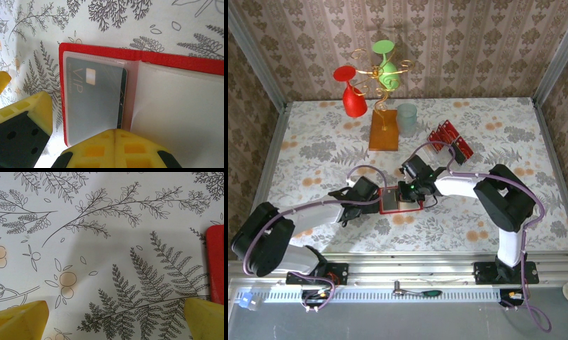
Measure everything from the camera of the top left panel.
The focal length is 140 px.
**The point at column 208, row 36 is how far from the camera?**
Estimated at 6.2 cm.

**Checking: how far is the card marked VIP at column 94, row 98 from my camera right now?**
It's roughly 10.6 cm from the lens.

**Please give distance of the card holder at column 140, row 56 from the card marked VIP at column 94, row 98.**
Just about 4.8 cm.

